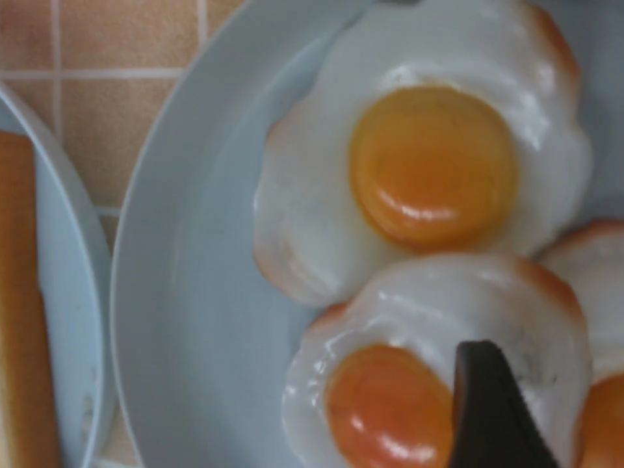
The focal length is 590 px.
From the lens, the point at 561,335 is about 12.2 cm away.
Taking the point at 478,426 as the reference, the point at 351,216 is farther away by 6.4 cm.
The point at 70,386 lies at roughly 18.7 cm from the camera.
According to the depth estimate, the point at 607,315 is 12.7 cm from the camera.
